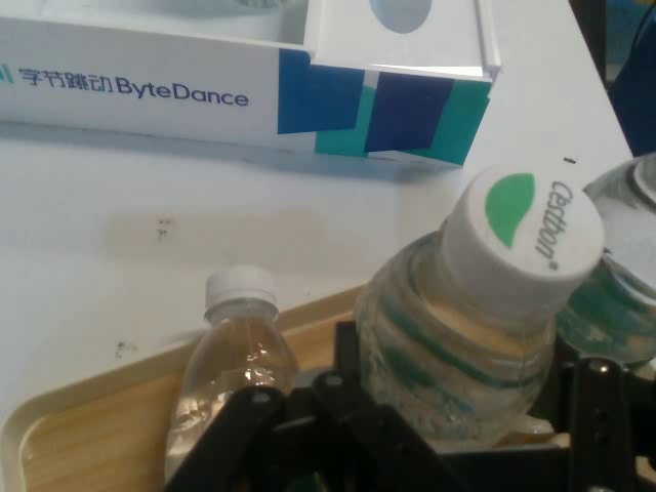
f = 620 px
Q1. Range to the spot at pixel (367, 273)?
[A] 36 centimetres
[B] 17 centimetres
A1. A

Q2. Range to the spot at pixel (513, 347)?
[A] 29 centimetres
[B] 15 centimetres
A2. B

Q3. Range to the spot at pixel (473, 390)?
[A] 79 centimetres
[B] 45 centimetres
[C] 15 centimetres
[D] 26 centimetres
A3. C

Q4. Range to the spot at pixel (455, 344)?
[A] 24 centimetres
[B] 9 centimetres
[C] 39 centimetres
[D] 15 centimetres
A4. D

